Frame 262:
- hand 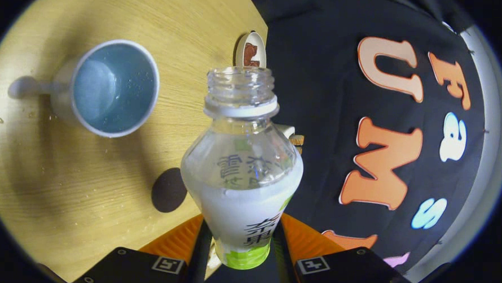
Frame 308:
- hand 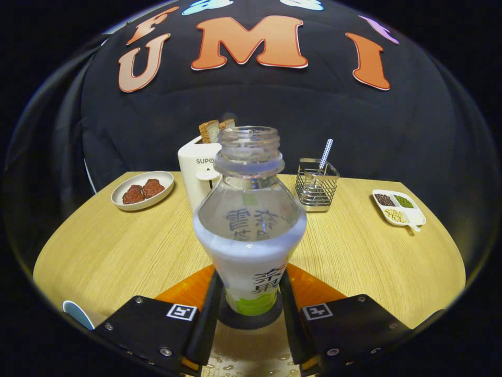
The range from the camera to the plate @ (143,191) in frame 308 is 403 millimeters.
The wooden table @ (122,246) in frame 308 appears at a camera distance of 253 millimeters.
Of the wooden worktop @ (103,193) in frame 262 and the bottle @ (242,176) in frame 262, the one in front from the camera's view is the bottle.
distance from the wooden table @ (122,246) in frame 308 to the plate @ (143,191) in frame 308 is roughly 197 millimeters
